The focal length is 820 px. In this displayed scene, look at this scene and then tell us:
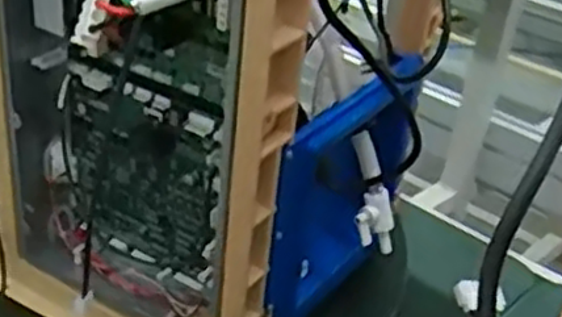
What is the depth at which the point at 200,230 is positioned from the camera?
2.276 ft

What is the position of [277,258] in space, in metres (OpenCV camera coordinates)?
(-0.003, 0.082, 0.674)

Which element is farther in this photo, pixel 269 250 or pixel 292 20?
pixel 269 250

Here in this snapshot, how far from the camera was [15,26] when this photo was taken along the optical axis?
681mm

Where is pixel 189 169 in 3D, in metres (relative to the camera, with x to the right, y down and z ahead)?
(-0.077, 0.009, 0.683)

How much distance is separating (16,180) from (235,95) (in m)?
0.28

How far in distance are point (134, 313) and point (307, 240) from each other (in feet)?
0.56

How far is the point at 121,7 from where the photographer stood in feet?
1.32

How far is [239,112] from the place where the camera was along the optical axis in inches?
22.59

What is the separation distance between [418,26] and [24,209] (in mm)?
411

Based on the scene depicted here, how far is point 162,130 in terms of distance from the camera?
674 mm

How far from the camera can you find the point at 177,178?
2.271 feet

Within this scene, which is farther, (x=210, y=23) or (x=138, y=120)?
(x=138, y=120)

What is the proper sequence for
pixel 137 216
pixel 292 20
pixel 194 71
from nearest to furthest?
pixel 292 20 < pixel 194 71 < pixel 137 216

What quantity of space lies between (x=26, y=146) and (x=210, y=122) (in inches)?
8.66

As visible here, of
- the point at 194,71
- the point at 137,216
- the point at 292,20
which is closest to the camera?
the point at 292,20

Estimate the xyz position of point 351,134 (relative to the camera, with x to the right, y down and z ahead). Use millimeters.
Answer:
(59, -20, 710)

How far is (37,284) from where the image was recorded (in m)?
0.79

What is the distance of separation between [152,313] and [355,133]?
0.24m

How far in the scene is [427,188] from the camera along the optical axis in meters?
1.29

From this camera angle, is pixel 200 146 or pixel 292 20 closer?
pixel 292 20

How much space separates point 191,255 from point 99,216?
0.370 ft

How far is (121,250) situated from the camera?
766mm
